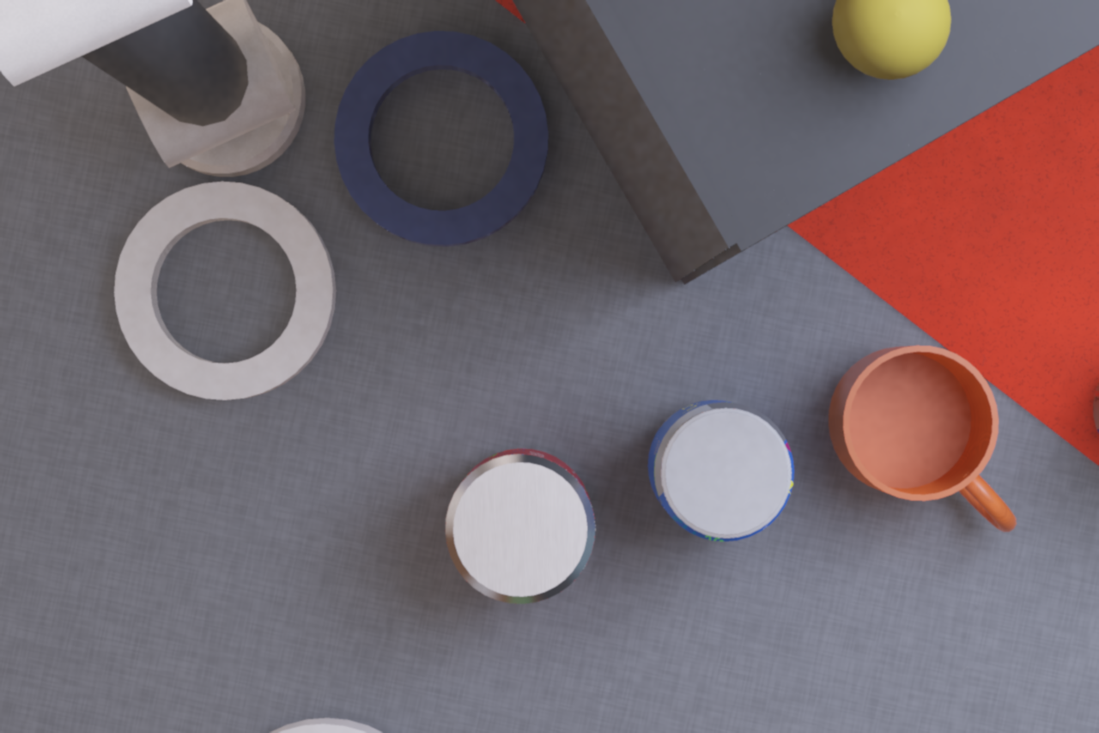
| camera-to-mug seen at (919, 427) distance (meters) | 1.6 |
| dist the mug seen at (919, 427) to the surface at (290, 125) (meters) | 0.4 |
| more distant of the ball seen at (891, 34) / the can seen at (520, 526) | can |
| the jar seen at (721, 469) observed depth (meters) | 1.5 |
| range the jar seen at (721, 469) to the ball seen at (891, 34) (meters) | 0.4 |
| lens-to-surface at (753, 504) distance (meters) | 1.5 |
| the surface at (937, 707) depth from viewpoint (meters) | 1.6 |
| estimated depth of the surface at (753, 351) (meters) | 1.6 |
